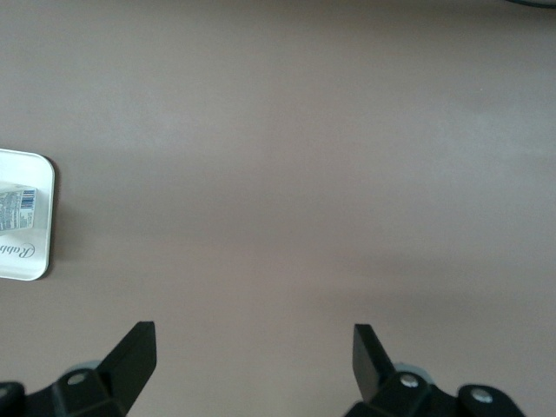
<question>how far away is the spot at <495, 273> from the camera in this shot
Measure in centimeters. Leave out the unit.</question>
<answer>60.0</answer>
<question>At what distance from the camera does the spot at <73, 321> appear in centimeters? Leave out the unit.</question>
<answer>60.0</answer>
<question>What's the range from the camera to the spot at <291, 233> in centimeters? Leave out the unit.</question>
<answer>58.7</answer>
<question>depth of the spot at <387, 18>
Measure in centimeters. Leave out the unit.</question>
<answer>55.0</answer>
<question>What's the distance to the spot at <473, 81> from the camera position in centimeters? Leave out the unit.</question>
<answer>56.3</answer>
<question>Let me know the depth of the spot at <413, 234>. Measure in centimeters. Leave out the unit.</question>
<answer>59.0</answer>
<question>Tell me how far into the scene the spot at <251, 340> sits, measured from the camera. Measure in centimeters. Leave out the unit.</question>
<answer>60.8</answer>
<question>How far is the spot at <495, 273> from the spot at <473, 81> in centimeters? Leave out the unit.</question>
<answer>34.0</answer>
